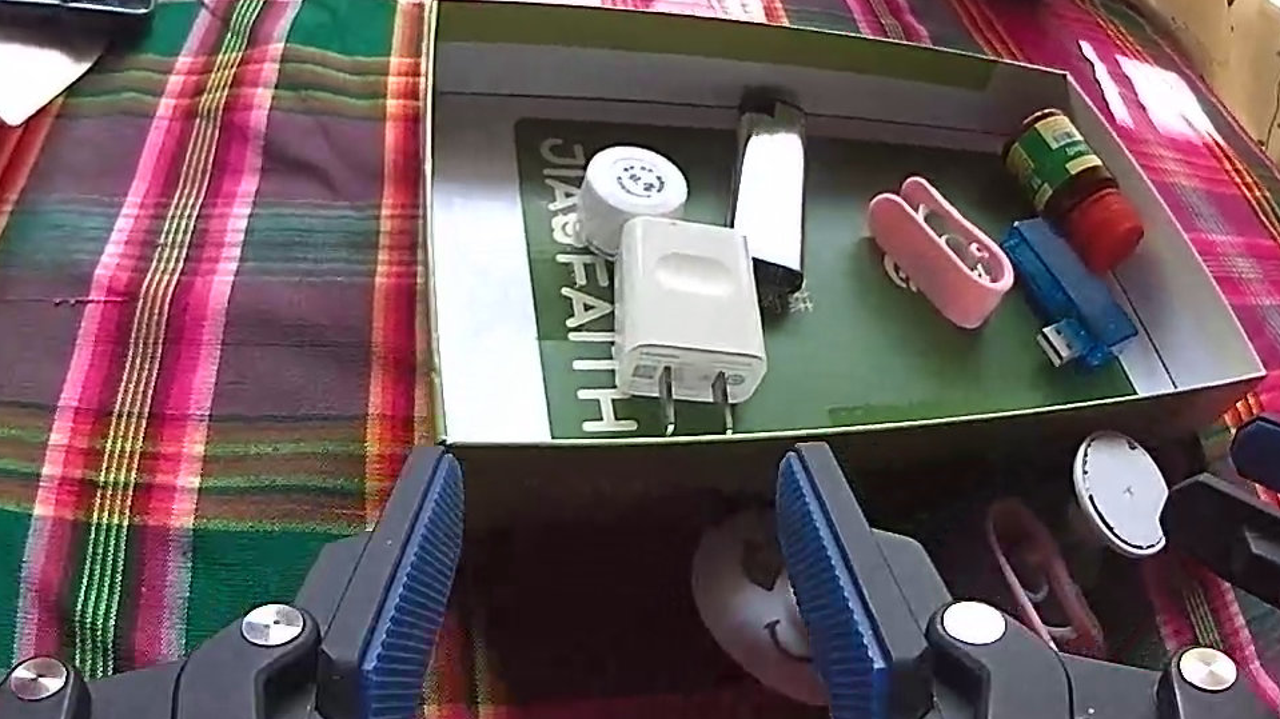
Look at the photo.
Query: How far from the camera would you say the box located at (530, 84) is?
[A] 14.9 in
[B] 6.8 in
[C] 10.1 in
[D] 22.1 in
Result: C
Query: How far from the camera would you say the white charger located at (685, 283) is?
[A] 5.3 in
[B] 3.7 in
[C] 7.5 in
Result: C
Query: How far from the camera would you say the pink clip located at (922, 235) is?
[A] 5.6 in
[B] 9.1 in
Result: B
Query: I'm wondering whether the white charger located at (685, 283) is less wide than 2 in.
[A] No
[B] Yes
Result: B
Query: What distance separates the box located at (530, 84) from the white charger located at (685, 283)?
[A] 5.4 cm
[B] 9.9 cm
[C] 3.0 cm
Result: B
